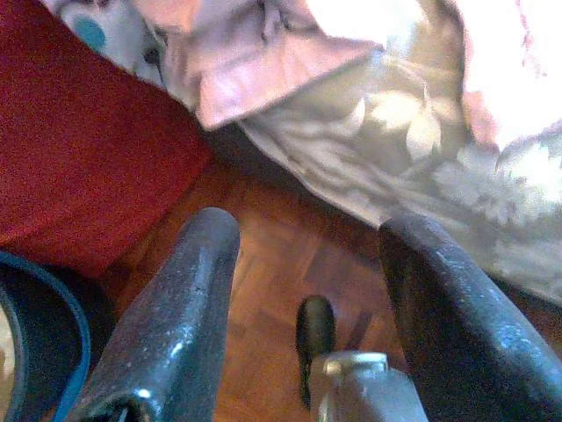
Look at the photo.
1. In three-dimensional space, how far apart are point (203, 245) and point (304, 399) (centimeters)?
65.3
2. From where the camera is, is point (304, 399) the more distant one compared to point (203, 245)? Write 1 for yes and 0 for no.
1
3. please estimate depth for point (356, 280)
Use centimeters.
67.3
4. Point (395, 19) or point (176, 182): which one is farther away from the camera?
point (176, 182)
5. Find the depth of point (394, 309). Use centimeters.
9.4
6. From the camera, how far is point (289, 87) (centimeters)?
29.5
